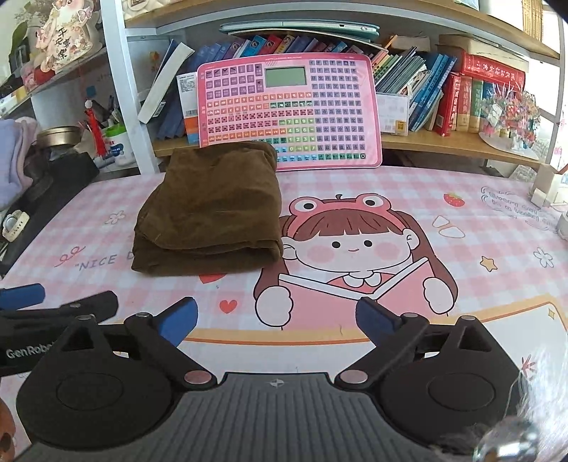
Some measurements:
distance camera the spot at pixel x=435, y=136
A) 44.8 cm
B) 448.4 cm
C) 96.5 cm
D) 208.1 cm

A) 44.8 cm

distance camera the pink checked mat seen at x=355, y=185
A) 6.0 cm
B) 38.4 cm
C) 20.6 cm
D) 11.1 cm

B) 38.4 cm

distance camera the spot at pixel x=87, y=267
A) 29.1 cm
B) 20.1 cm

A) 29.1 cm

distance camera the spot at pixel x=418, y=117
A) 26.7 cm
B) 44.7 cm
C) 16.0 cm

B) 44.7 cm

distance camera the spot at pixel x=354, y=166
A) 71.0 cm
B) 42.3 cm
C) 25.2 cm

B) 42.3 cm

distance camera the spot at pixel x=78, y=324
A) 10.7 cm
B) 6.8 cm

B) 6.8 cm

